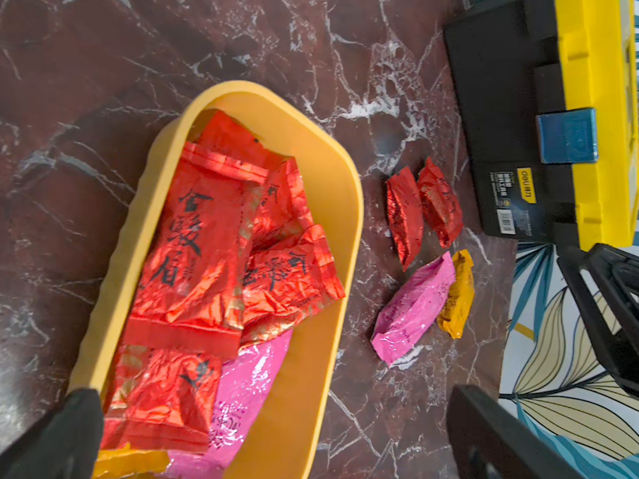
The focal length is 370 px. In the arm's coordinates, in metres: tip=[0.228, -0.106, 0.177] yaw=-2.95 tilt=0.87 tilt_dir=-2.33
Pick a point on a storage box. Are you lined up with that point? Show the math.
Storage box: at (265, 476)
Spot straight below the gripper: (121, 312)
Offset right in the picture ≈ 0.103 m
Offset up in the picture ≈ -0.130 m
Picture right, in the arm's axes = (cos(yaw), sin(yaw)) = (cos(-2.95), sin(-2.95)) = (-0.982, -0.190)
Picture up, in the arm's axes = (-sin(yaw), cos(yaw)) = (0.190, -0.982)
Move = offset right * picture right + offset up * picture up = 0.103 * (-0.982, -0.190) + (-0.130) * (0.190, -0.982) = (-0.126, 0.108) m
New position = tip + move = (0.228, -0.106) + (-0.126, 0.108) = (0.102, 0.002) m
Length of the move = sqrt((-0.126)^2 + 0.108^2) = 0.166 m
Lined up (within 0.02 m)? 0.166 >= 0.02, so no
